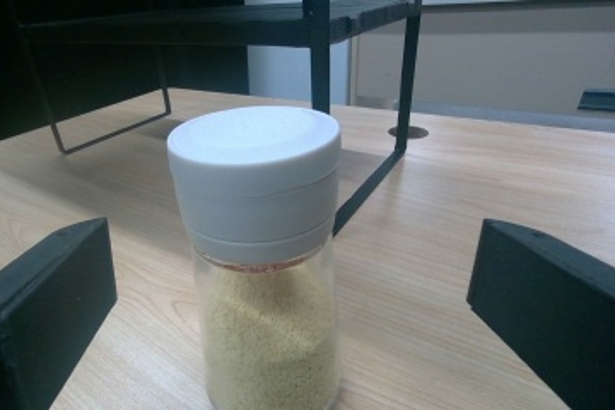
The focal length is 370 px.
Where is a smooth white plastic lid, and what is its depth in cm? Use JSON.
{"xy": [253, 154], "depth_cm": 10.8}
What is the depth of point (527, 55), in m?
1.162
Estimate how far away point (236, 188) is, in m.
0.108
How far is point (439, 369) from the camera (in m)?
0.203
